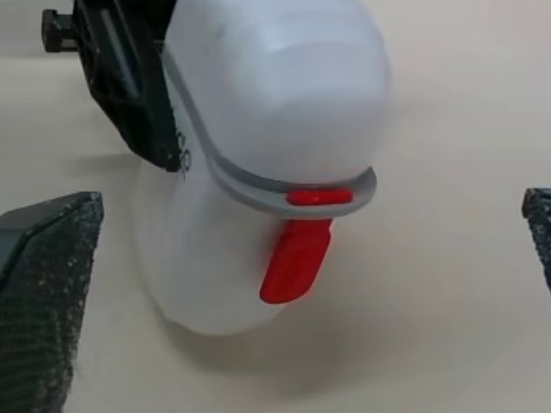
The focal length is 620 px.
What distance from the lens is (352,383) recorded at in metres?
0.193

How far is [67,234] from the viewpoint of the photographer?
0.086 metres

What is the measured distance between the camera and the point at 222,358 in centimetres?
19.5

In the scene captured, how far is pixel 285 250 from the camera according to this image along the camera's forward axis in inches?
6.27

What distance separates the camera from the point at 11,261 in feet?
0.226

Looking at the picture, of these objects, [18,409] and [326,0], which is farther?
[326,0]

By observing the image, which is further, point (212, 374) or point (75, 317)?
point (212, 374)

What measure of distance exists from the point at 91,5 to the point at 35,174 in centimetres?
8.2

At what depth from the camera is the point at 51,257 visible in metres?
0.080

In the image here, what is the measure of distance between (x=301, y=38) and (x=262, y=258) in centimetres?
5.9

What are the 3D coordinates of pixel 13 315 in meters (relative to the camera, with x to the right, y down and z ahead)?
(-0.029, 0.012, 0.069)

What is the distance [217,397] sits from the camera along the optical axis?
18.6cm

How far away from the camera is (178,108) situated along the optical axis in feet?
0.527

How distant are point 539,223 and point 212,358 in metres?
0.121

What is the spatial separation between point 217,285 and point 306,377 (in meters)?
0.046

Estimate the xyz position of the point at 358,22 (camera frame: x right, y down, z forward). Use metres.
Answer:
(0.020, -0.044, 0.146)

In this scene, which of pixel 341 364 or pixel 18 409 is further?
pixel 341 364

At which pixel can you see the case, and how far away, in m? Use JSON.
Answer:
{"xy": [271, 128], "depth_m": 0.134}
